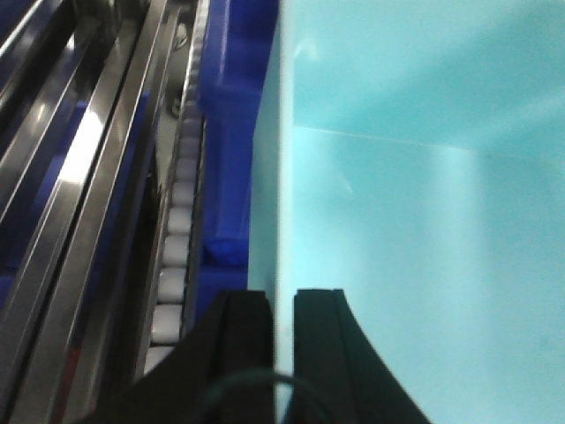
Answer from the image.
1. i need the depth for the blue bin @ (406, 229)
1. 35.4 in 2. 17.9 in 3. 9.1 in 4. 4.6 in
3
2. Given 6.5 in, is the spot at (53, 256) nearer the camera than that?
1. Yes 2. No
2
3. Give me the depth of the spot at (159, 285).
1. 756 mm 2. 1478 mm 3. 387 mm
3
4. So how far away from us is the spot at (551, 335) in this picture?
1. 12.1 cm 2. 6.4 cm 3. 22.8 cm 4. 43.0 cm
3
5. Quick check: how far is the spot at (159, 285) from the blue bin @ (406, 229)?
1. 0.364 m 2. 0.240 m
2
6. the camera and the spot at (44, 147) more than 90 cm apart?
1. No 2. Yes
1
